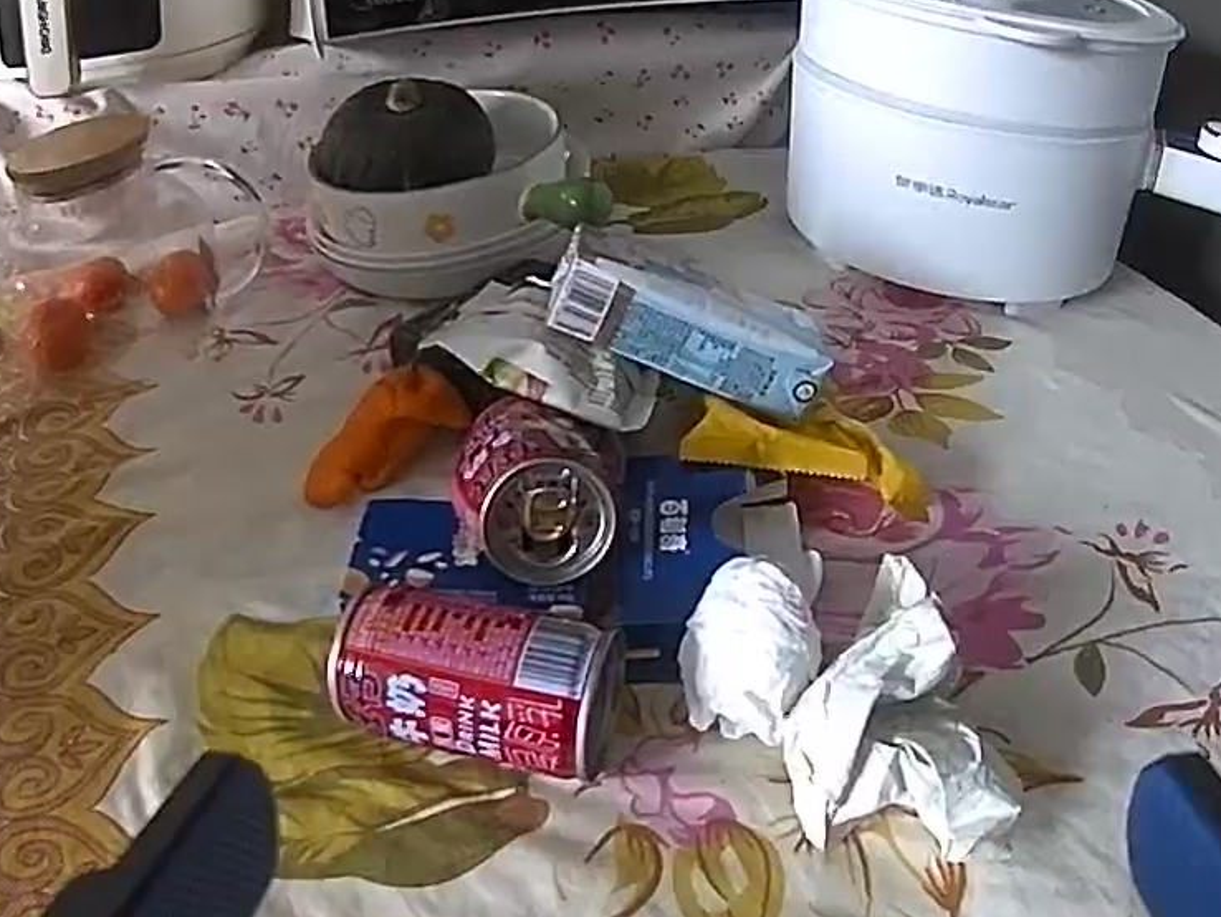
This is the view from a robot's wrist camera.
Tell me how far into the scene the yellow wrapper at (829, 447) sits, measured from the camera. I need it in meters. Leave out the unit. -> 0.411
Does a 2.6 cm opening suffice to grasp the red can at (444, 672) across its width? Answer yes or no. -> no
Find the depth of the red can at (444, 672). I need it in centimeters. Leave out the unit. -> 29.5
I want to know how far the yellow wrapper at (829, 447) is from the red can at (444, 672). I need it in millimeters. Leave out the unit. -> 188
